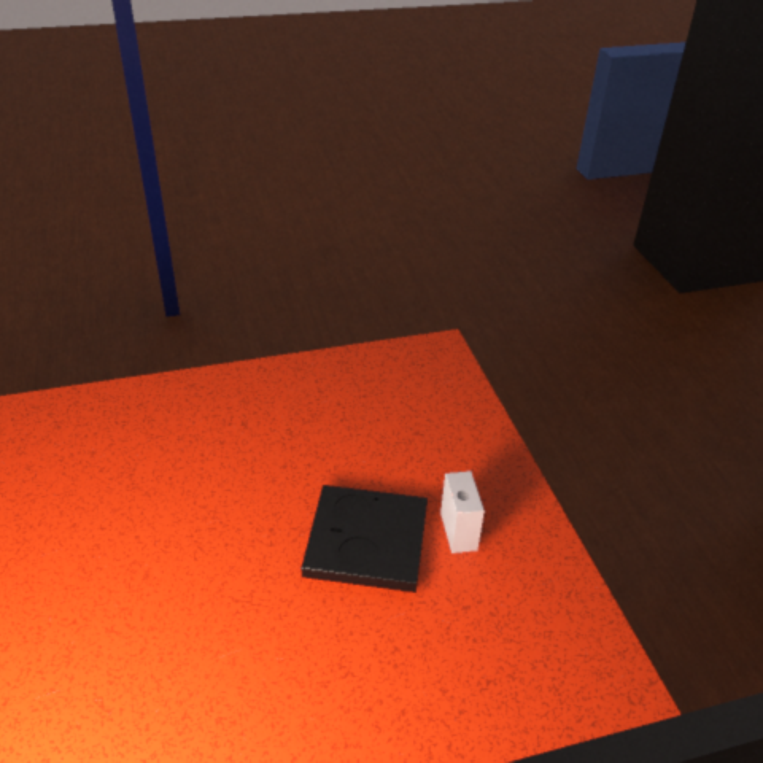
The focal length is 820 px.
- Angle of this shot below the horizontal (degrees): 40 deg
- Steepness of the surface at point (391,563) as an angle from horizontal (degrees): 0 deg
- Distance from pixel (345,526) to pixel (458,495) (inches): 6.0 inches
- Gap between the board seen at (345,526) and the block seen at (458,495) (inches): 0.8 inches
